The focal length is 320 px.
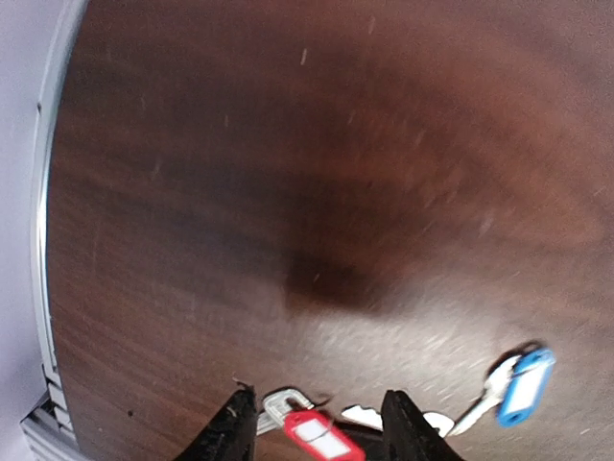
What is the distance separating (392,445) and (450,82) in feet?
0.388

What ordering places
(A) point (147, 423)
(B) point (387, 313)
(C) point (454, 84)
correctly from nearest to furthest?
(C) point (454, 84), (B) point (387, 313), (A) point (147, 423)

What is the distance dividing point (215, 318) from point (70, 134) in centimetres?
10.7

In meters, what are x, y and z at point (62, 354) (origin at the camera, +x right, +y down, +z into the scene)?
(-0.153, 0.069, 0.145)

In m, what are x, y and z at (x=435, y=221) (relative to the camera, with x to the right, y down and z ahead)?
(0.042, -0.007, 0.108)

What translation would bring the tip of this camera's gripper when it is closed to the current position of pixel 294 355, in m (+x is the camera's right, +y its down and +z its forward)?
(-0.010, -0.005, 0.033)

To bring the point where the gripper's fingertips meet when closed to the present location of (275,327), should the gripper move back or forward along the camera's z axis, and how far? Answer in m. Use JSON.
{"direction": "forward", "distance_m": 0.030}

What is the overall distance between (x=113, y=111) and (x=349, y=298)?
12.1cm

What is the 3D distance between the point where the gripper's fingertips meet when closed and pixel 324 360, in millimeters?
33

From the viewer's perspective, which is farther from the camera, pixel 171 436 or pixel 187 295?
pixel 171 436

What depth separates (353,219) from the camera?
0.110 metres

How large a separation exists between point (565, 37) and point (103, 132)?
0.193 meters

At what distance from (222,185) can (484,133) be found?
9.5 cm

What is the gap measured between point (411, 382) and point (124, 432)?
0.178 meters

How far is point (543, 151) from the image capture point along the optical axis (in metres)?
0.097

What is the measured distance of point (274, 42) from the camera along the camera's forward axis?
0.319ft

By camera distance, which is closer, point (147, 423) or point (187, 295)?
point (187, 295)

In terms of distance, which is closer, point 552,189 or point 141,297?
point 552,189

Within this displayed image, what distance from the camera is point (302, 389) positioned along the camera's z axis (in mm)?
131

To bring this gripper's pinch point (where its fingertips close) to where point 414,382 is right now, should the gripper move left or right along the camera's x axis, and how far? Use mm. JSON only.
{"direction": "right", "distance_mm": 41}

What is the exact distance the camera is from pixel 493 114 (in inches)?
3.80

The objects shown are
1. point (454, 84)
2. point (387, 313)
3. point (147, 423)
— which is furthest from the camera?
point (147, 423)

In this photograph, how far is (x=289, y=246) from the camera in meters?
0.115

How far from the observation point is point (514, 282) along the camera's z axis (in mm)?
111

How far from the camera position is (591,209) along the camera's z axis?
10.0 centimetres

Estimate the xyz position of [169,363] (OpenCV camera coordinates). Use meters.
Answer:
(-0.070, 0.058, 0.135)

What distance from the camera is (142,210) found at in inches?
4.60
